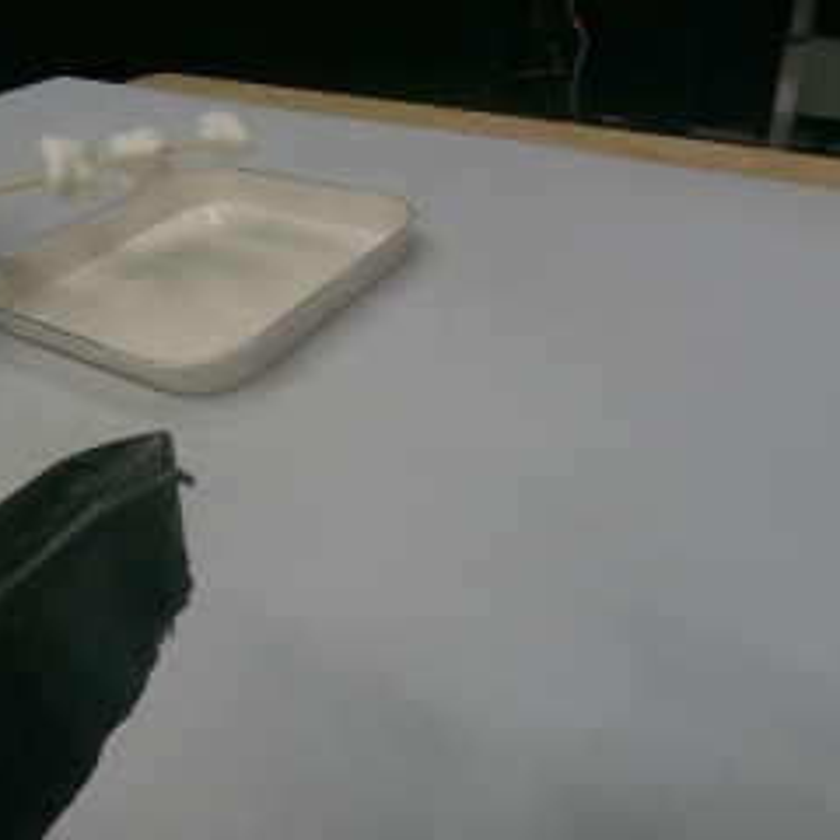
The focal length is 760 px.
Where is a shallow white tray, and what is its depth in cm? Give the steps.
Location: (173, 288)
Opposite edges: (60, 350), (378, 195)
Size in the image = √((378 − 60)² + (350 − 195)²) = 354 px
True size ≈ 15.7 cm
Depth = focal length × true size ÷ size in the image = 760 × 15.7 ÷ 354 = 33.7 cm
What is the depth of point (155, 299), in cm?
32.9
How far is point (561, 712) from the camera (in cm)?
17.2
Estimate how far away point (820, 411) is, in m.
0.25
